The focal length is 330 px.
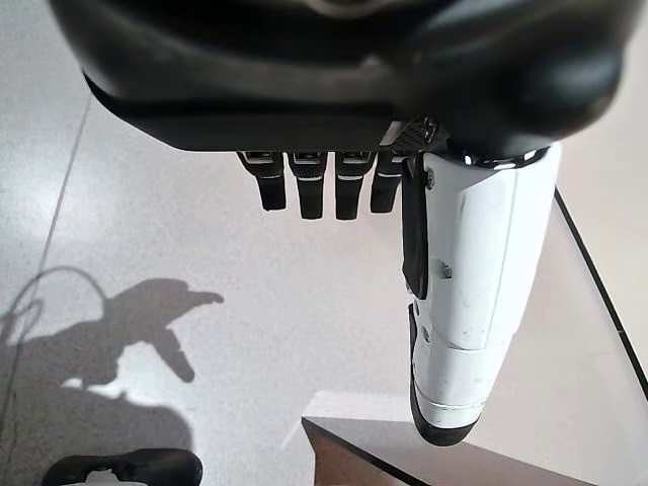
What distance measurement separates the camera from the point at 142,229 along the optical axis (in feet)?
1.824

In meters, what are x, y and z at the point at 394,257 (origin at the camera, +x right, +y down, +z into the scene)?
(0.165, 0.051, 0.882)

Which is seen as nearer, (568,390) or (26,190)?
(26,190)

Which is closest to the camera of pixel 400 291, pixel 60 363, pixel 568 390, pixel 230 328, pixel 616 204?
pixel 60 363

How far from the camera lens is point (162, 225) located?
1.894 feet

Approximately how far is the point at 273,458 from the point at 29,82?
743 mm

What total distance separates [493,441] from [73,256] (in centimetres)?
99.9

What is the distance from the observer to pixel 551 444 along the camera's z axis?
37.84 inches

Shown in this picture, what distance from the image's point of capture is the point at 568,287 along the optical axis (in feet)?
4.692

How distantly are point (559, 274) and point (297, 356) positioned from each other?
132.6 centimetres

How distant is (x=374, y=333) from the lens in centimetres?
74.7

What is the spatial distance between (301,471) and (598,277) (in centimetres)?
171.7

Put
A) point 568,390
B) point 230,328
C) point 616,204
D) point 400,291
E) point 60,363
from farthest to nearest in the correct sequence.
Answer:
1. point 616,204
2. point 568,390
3. point 400,291
4. point 230,328
5. point 60,363

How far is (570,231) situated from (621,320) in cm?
47.1

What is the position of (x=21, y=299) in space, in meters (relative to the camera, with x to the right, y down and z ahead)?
(-0.418, 0.081, 0.440)

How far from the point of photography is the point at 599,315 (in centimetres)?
150.9

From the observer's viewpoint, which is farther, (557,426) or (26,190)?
(557,426)

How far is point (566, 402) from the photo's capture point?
1.093m

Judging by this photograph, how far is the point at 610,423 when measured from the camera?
3.931 ft

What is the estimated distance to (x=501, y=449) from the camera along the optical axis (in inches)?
33.26

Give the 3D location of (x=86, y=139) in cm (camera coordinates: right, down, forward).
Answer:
(-42.2, -17.1, 56.2)

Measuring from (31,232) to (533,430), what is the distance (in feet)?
4.086

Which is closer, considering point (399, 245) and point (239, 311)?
point (239, 311)
